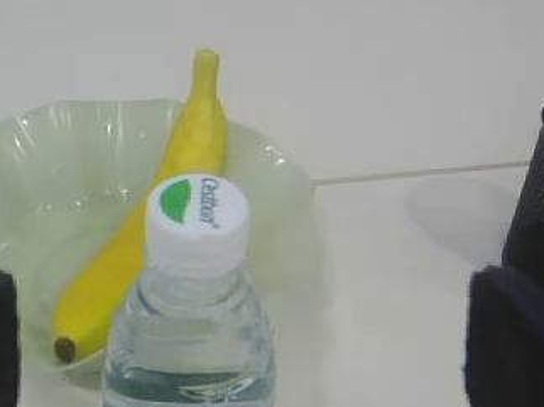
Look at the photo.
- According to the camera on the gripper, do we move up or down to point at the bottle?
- Down
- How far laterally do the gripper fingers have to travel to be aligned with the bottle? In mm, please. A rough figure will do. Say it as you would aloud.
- Left sixteen millimetres
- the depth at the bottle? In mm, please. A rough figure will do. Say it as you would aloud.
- Two hundred sixty-six millimetres
